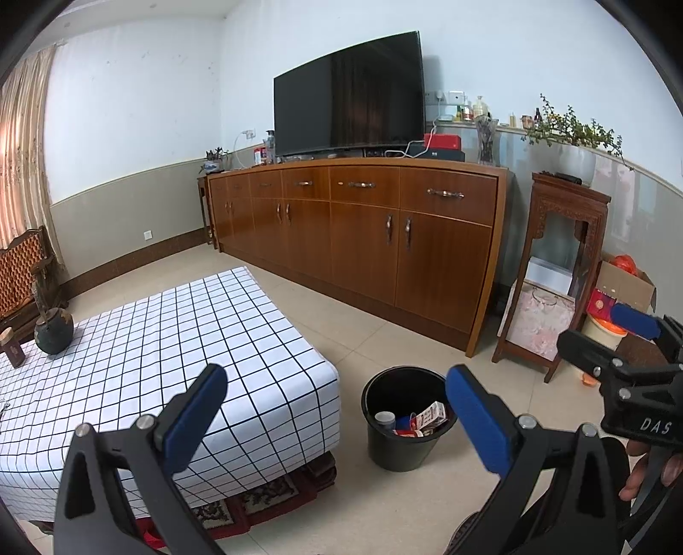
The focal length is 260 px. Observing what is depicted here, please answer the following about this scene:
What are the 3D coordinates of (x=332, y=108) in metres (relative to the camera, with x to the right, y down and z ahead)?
(-0.004, -1.092, 1.280)

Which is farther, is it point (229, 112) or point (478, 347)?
point (229, 112)

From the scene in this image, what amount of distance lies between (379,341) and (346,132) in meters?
1.154

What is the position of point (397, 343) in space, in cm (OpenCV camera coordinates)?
(28.5, 23.3, 112.4)

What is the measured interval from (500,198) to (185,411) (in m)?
0.945

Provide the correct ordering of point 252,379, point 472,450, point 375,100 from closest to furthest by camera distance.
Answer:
point 252,379
point 472,450
point 375,100

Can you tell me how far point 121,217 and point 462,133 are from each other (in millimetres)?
2916

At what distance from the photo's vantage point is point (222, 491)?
1.125ft

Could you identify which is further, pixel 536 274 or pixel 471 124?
pixel 471 124

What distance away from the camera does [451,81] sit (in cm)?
90.6

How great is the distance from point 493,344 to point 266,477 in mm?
1107

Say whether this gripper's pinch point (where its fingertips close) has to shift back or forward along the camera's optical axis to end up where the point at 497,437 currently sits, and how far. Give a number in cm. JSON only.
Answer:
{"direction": "back", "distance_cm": 6.8}

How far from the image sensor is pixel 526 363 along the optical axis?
905 mm

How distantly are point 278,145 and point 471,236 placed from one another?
1.553m

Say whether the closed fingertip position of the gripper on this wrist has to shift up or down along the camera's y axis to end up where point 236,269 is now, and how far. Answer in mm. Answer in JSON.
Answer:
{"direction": "up", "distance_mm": 102}

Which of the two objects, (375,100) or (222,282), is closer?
(222,282)

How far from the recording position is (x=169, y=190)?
2.206 metres

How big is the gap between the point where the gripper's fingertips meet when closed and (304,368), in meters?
0.273

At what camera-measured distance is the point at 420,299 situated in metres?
1.089

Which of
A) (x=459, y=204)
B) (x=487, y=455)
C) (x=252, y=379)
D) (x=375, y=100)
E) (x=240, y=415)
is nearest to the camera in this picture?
(x=487, y=455)

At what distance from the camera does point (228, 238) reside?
216.9cm

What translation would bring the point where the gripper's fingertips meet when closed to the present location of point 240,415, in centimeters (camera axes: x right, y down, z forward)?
(-12.8, 13.5, 18.4)

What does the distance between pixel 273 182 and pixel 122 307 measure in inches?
45.58

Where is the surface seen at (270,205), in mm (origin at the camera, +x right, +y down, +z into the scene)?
(-396, -546, 1560)

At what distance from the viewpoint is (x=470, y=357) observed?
0.998 meters

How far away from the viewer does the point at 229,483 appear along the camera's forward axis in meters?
0.342

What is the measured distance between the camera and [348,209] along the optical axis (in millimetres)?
1169
